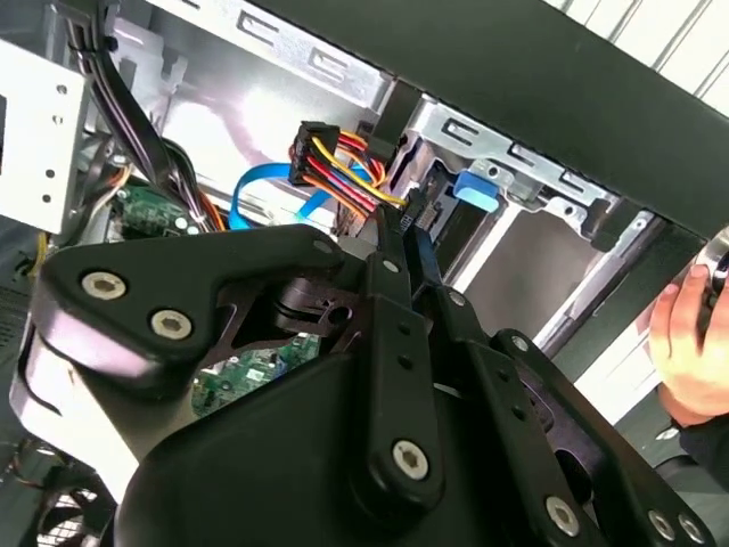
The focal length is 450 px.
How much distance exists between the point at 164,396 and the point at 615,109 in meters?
0.148

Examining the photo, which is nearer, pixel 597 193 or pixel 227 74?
pixel 597 193

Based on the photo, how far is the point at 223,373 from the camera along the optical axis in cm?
39.8

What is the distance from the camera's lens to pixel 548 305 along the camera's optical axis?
226 mm

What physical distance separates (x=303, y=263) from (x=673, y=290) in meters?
0.390

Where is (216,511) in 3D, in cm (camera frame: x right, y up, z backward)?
(-1.8, -3.0, -5.6)

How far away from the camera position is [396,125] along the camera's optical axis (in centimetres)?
14.4

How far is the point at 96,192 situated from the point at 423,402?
0.304 meters

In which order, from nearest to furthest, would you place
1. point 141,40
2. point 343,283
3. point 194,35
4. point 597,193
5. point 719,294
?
point 343,283 → point 597,193 → point 141,40 → point 194,35 → point 719,294

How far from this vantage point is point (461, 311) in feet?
0.421

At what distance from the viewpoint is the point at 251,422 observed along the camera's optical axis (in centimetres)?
7.0

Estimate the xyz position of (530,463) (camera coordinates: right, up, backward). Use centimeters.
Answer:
(2.8, -3.3, -7.6)

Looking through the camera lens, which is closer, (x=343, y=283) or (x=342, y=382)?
(x=342, y=382)

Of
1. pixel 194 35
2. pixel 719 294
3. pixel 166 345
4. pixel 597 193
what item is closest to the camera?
pixel 166 345

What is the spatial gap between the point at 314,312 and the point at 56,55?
0.156 m

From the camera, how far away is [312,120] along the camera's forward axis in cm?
30.7

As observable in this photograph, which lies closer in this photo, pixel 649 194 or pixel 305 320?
pixel 305 320

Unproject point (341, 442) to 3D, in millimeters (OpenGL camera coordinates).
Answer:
(-4, -28, -74)

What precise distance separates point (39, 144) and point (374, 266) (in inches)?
4.77

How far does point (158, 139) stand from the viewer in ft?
0.636

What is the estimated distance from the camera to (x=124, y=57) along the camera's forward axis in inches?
9.01

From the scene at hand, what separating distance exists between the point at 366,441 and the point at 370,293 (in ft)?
0.158

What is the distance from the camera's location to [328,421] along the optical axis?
0.076 m
